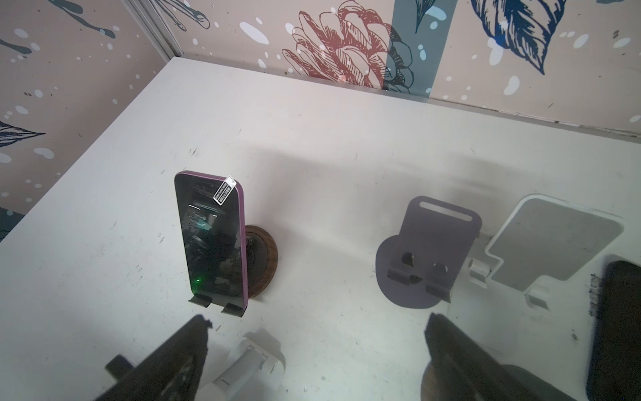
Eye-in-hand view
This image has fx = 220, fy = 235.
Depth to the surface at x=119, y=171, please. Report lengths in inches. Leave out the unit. 16.3
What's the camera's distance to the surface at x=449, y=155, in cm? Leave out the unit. 34.1
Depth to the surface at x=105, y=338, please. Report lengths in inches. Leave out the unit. 11.5
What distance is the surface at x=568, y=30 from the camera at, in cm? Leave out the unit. 28.5
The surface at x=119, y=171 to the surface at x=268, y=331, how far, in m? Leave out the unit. 0.392
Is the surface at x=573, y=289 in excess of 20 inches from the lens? no
